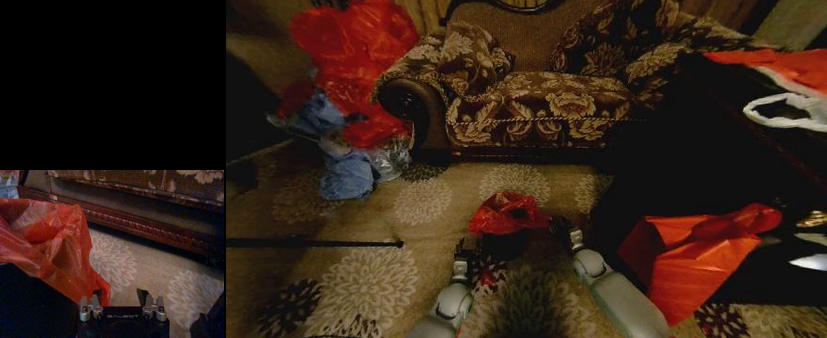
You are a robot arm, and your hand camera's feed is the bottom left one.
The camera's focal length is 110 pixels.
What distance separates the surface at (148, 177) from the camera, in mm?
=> 482
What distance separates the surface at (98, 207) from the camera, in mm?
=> 690
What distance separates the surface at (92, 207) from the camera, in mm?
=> 700
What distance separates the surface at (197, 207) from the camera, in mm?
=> 494
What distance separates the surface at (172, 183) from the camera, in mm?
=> 463
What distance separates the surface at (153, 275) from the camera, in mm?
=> 586
